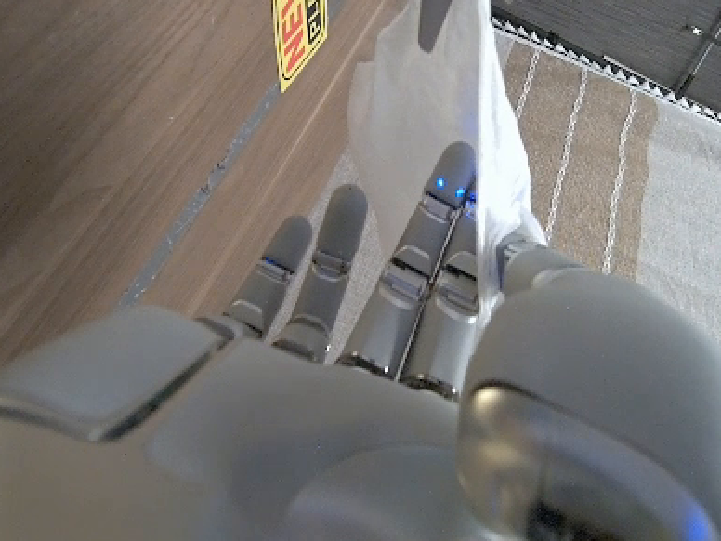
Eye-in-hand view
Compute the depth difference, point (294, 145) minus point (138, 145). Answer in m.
0.237
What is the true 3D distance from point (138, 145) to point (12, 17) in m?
0.093
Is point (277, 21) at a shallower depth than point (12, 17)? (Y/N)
N.
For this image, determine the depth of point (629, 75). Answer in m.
0.810
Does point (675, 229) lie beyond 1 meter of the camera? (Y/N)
N.
